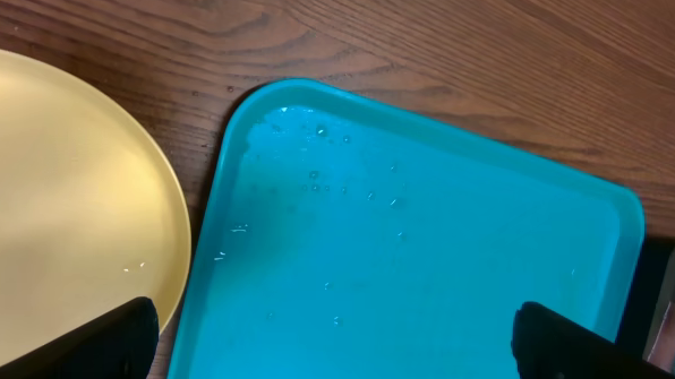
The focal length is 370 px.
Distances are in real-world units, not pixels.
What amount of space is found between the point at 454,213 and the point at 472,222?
2.1 cm

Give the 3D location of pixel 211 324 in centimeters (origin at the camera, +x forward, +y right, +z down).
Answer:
(23.9, -8.2, 8.8)

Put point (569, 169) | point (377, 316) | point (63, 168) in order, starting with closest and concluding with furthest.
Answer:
1. point (63, 168)
2. point (377, 316)
3. point (569, 169)

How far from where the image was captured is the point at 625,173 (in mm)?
376

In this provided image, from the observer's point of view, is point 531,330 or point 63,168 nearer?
point 531,330

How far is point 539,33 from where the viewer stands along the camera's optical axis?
12.31 inches

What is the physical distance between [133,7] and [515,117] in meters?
0.293

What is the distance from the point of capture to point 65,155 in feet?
0.634

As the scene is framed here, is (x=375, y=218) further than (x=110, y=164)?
Yes

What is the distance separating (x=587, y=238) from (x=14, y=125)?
1.490 feet

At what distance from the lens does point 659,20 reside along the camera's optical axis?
366 mm

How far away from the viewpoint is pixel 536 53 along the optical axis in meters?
0.314

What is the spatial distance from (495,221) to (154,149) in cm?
26.8

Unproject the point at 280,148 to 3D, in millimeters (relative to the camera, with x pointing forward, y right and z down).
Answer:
(242, -37, -27)

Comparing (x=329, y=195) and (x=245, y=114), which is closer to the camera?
(x=245, y=114)

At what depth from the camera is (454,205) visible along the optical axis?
299 mm

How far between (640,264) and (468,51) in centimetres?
28.2

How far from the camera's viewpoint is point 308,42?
24.3cm

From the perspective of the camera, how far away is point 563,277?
354 mm

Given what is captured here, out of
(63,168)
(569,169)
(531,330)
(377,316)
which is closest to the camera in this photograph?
(531,330)

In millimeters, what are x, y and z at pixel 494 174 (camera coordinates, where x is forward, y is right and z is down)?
(310, 133, -12)

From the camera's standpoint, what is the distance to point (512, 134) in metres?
0.316

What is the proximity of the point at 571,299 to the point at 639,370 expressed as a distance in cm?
35.9
